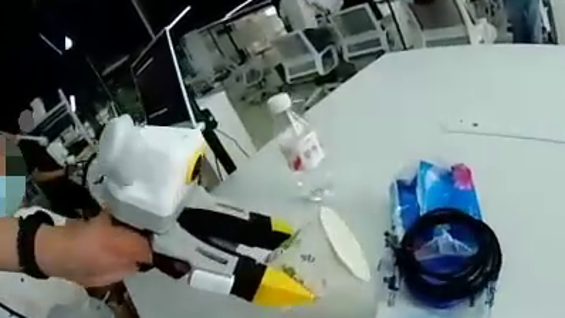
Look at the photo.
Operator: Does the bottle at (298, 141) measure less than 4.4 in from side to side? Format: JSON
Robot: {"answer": true}
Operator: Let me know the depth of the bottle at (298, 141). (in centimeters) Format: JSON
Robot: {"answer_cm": 42}
